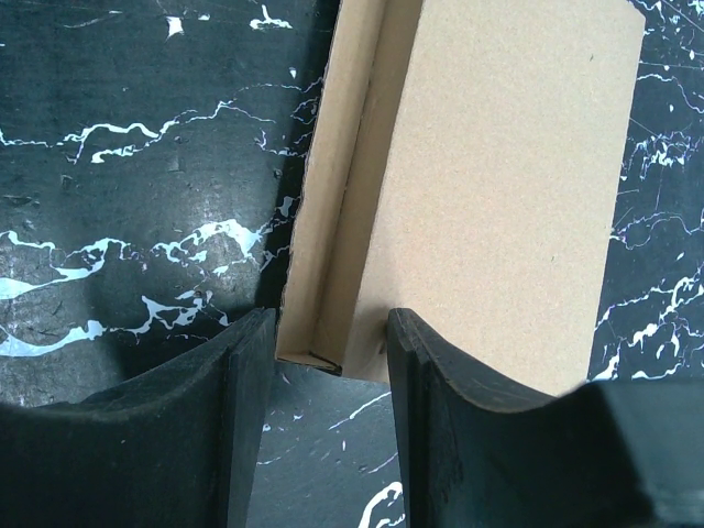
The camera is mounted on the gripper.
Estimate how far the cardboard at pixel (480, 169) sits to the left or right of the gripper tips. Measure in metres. 0.058 m right
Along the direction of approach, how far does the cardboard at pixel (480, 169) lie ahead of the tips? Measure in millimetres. approximately 52 mm
